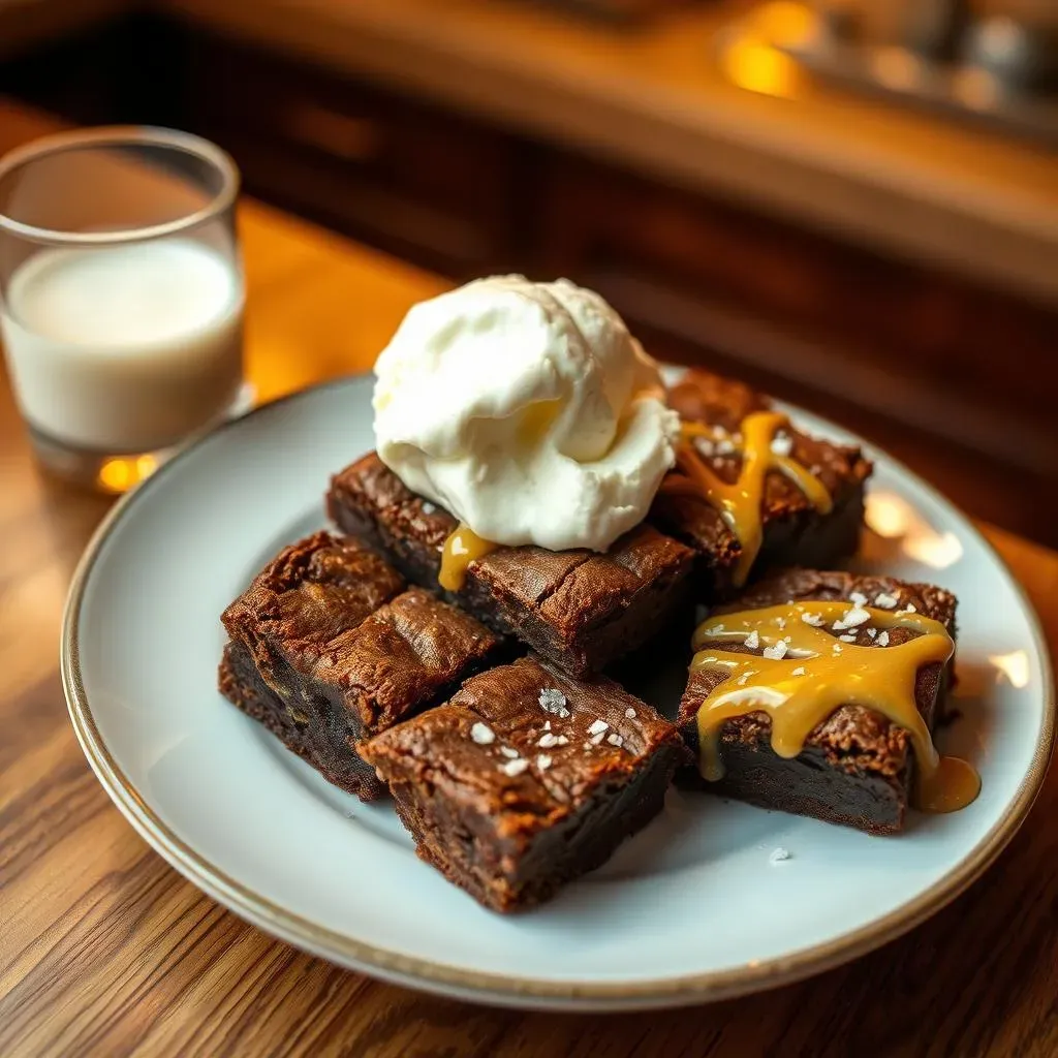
Input: The scoop of whipped cream is how far from the camera? A rough figure will do.
Output: 45 cm
Input: The brownie @ (525, 577) is how far from the camera? A rough figure will do.
Output: 44 cm
Input: The spot at (825, 641) is how far from the camera? A rough figure will do.
Output: 43 cm
Input: The spot at (103, 734) is how far from the camera? A rough figure will do.
Output: 42 cm
Input: The spot at (643, 792) is how far from the camera? A rough figure will do.
Output: 42 cm
